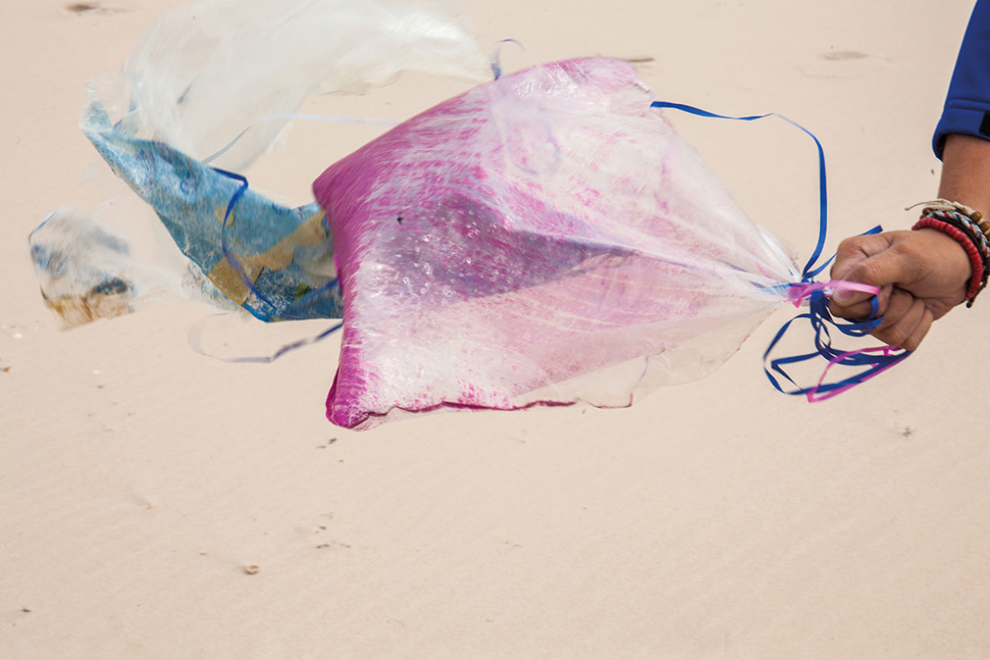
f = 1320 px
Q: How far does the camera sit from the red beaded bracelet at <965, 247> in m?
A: 0.911 m
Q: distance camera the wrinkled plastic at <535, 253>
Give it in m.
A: 0.966 m
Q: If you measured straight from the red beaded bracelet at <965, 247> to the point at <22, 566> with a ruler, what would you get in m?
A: 0.917 m
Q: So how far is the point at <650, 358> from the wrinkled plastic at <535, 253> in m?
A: 0.135 m
